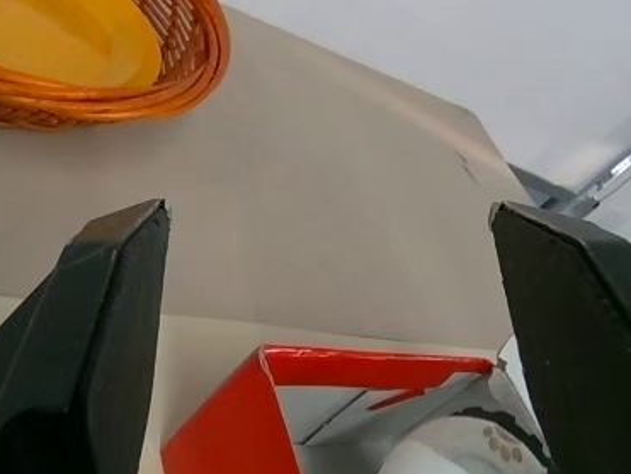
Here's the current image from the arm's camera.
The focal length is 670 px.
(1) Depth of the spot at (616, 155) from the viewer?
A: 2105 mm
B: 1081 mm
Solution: B: 1081 mm
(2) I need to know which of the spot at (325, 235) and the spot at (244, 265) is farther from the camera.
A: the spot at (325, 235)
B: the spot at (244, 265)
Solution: A: the spot at (325, 235)
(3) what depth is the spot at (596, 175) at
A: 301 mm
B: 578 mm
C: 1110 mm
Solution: C: 1110 mm
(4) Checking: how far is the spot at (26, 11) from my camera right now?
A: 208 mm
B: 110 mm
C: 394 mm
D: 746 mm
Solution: C: 394 mm
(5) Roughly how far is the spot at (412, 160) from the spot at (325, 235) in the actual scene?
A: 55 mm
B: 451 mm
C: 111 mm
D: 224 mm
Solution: D: 224 mm
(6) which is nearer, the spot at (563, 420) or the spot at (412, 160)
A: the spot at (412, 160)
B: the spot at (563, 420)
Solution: B: the spot at (563, 420)
